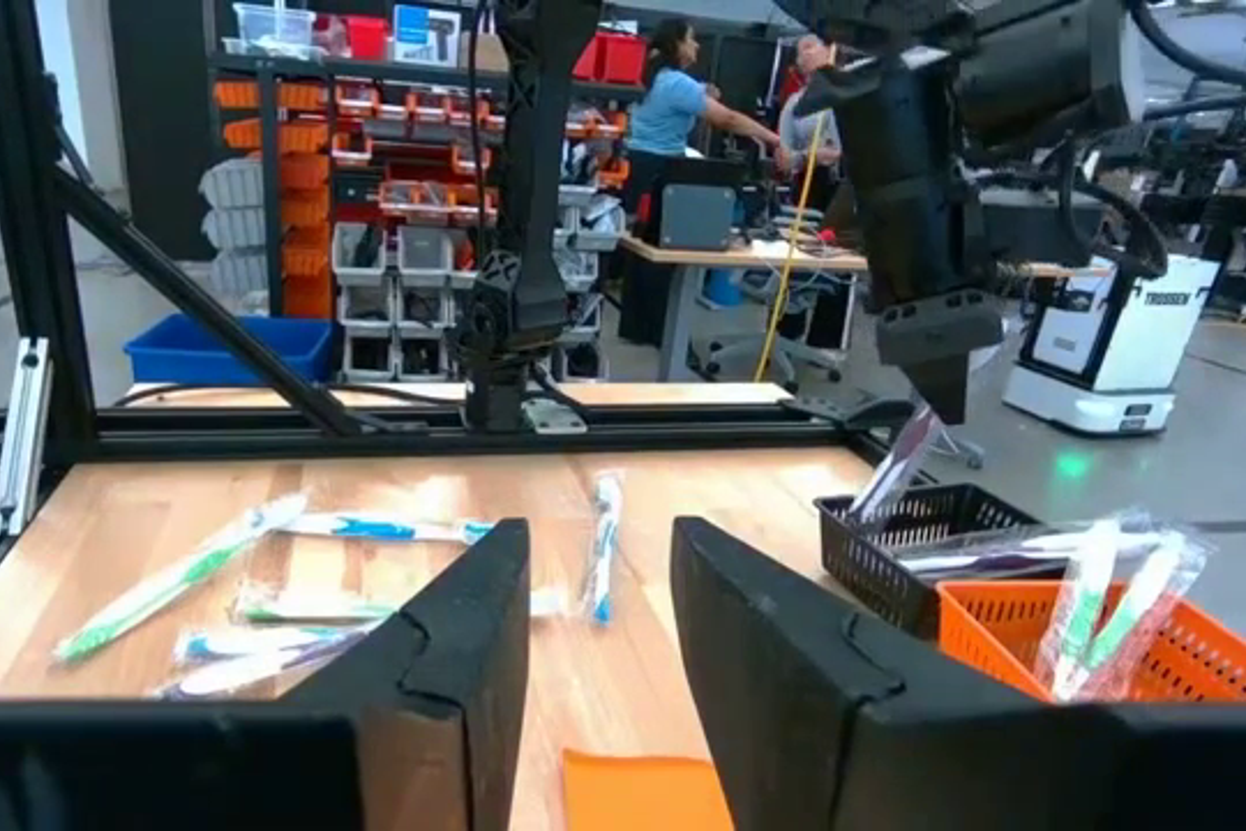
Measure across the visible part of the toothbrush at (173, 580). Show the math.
True size: about 20.1 cm
Endpoints: (56, 659), (304, 494)
Size in the image = sqrt((304 - 56)^2 + (659 - 494)^2) = 298 px
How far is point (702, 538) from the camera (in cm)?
9.6
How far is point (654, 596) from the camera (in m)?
0.503
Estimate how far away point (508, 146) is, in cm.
59.3
